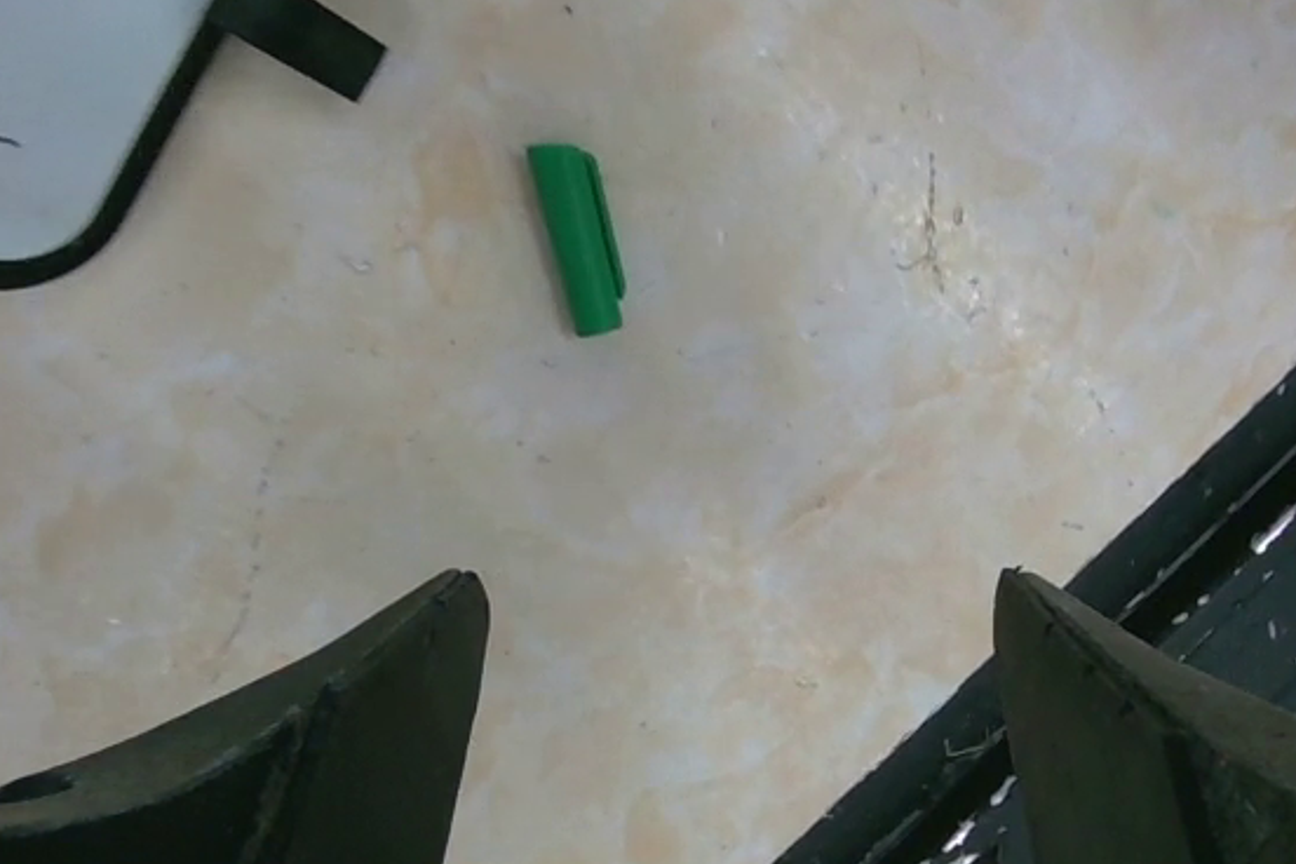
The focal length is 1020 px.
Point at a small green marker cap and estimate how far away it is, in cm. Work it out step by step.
Pixel: (564, 167)
Edge pixels: (558, 144), (608, 332)
Apparent size = sqrt((608 - 558)^2 + (332 - 144)^2) = 195 px
Real size ≈ 4.1 cm
Distance = focal length * real size / apparent size = 1020 * 4.1 / 195 = 21.4 cm
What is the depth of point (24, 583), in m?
0.22
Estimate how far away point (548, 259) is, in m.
0.23
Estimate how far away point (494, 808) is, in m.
0.25
